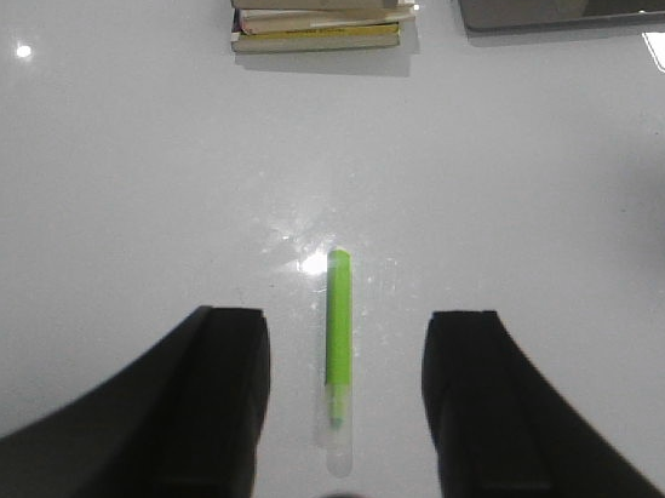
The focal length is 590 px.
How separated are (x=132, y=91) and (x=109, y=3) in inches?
5.39

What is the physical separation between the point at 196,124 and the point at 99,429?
1.489 feet

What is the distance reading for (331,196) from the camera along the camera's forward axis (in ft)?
1.48

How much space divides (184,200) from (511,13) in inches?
13.34

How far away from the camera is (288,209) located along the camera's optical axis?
448 mm

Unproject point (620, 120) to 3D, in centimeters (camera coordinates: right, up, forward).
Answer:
(23.2, 10.3, 47.0)

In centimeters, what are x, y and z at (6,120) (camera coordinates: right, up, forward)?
(-28.0, 11.1, 51.7)

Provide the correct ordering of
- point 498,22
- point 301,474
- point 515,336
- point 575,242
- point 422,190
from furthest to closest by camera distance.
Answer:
point 498,22, point 422,190, point 575,242, point 515,336, point 301,474

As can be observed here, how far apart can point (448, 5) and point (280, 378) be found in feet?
1.28

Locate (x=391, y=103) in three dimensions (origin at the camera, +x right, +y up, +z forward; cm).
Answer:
(5.1, 12.4, 49.8)

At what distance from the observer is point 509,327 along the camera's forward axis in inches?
15.24

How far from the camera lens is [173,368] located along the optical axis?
0.291ft

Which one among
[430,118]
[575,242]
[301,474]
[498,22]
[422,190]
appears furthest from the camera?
[498,22]

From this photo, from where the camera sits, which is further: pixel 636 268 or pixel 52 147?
pixel 52 147

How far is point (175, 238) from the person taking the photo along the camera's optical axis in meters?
0.44

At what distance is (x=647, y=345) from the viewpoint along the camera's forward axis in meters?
0.37

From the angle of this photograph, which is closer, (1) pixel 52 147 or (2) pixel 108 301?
(2) pixel 108 301

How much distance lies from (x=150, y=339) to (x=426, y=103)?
0.29 m

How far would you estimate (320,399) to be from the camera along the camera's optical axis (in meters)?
0.37

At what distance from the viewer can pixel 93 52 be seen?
0.56 m

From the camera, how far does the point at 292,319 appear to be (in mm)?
401

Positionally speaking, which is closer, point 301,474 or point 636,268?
point 301,474

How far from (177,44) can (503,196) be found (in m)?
0.34
